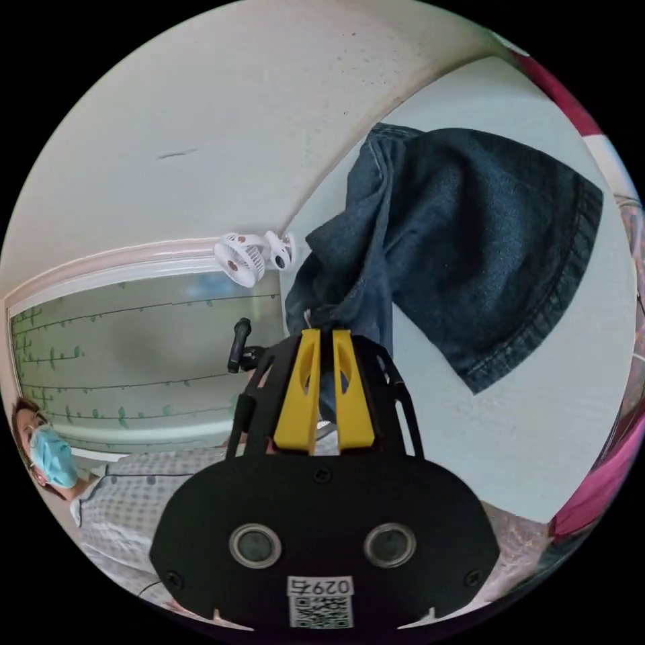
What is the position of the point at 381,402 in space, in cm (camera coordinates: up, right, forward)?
(-3.0, 2.3, 7.1)

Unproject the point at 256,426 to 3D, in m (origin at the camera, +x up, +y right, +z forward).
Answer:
(-0.037, -0.025, 0.062)

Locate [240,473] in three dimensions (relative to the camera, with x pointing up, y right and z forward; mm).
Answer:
(-44, -25, 43)

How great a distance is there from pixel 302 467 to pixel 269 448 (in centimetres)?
1.7

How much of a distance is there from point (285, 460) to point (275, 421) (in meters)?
0.020

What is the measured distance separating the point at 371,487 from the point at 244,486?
0.036 metres

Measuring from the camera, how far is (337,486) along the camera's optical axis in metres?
0.041

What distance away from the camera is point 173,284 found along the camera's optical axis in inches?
26.71

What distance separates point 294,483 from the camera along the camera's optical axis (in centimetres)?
4.2

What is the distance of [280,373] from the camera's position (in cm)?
8.4

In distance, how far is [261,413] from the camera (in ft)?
0.221

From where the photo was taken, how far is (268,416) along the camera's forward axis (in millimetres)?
66

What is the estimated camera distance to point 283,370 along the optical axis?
0.085m

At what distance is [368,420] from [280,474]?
37mm

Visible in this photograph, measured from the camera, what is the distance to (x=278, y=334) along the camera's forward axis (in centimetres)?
96.4

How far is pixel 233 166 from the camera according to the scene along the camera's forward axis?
35.1 cm
